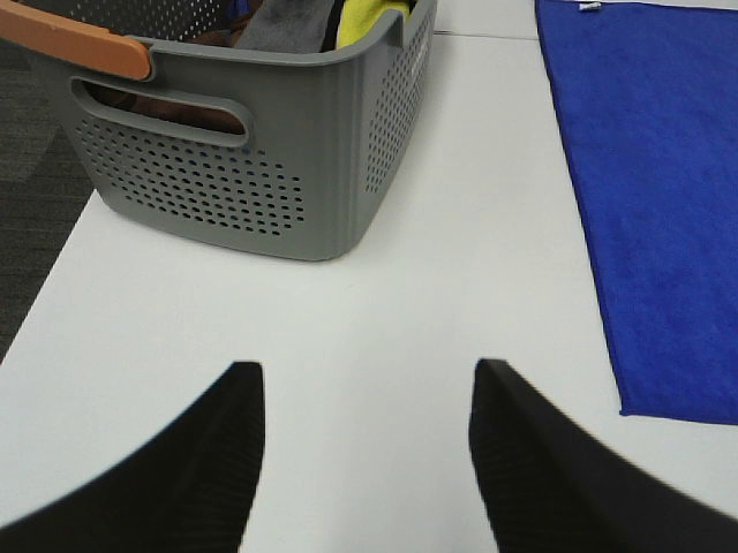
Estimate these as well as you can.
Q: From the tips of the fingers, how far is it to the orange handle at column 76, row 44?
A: approx 307 mm
